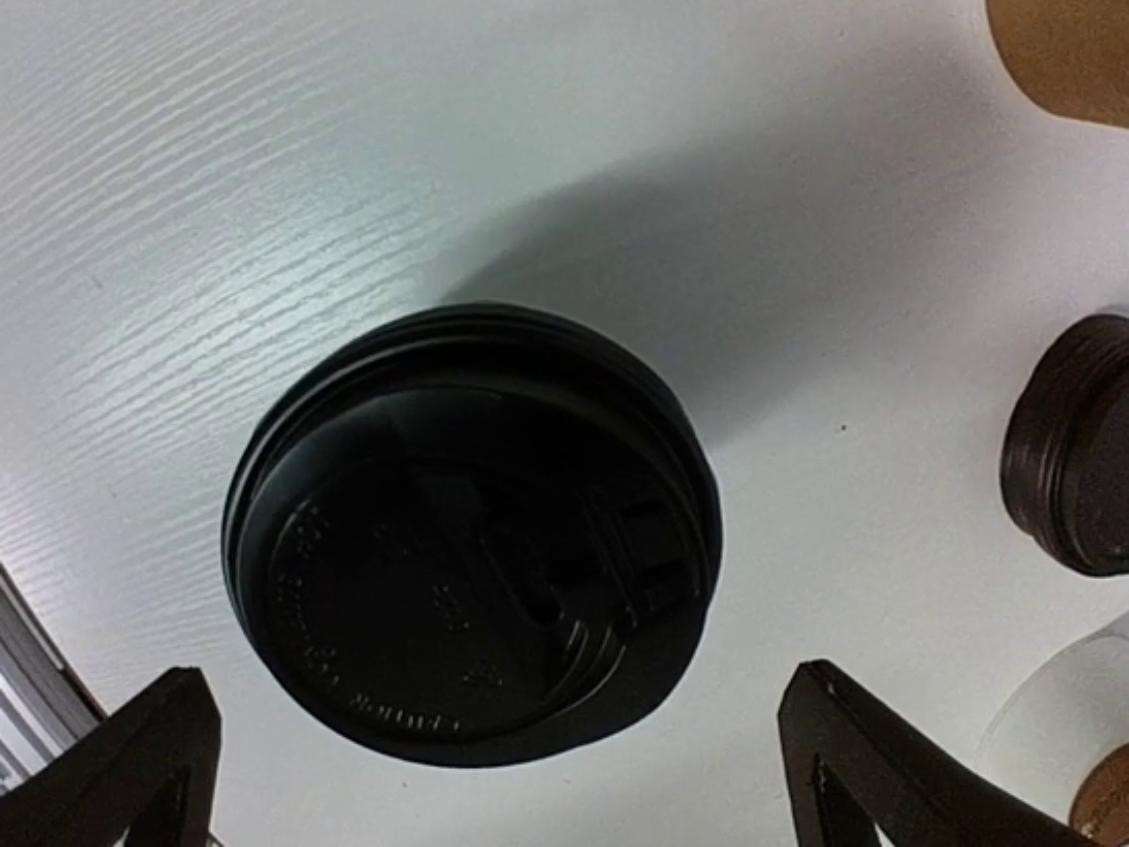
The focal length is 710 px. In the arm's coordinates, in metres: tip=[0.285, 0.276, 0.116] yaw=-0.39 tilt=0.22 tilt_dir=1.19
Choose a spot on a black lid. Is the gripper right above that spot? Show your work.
Black lid: at (473, 507)
Going straight down, the gripper lands at: (498, 649)
Gap right in the picture ≈ -0.002 m
Gap up in the picture ≈ 0.026 m
Picture right, in the arm's axes = (cos(yaw), sin(yaw)) = (cos(-0.39), sin(-0.39)) = (0.925, -0.380)
Picture up, in the arm's axes = (-sin(yaw), cos(yaw)) = (0.380, 0.925)
Move = gap right * picture right + gap up * picture up = -0.002 * (0.925, -0.380) + 0.026 * (0.380, 0.925) = (0.008, 0.025) m
New position = tip + move = (0.285, 0.276) + (0.008, 0.025) = (0.293, 0.301) m
Length of the move = sqrt(0.008^2 + 0.025^2) = 0.026 m
Lined up (within 0.02 m)? 0.026 >= 0.02, so no
